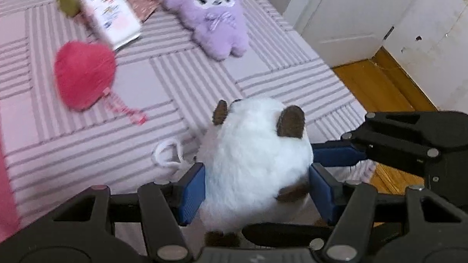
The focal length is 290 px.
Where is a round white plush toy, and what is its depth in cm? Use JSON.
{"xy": [255, 153], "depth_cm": 14.1}
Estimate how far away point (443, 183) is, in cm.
12.5
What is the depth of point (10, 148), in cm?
16.5
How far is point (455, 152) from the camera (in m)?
0.139
